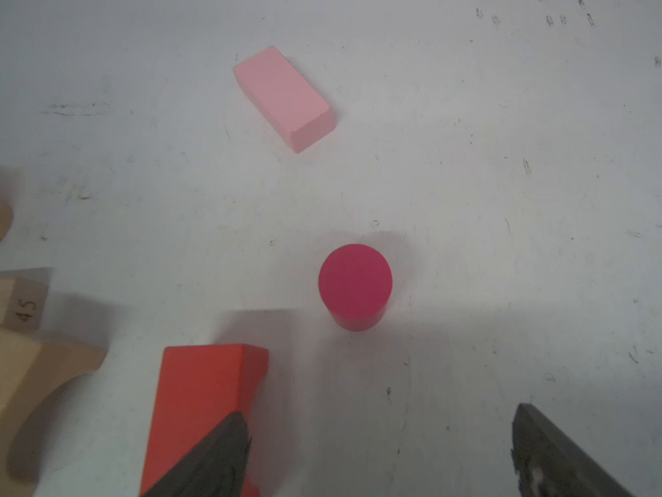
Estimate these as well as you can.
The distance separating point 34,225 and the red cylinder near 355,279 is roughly 17.6 centimeters.
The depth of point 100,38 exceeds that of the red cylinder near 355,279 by 11.7 centimeters.
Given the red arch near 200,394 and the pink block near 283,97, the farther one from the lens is the pink block.
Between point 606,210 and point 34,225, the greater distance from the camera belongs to point 34,225.
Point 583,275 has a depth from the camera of 13.5 centimeters.
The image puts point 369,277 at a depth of 11.6 centimeters.
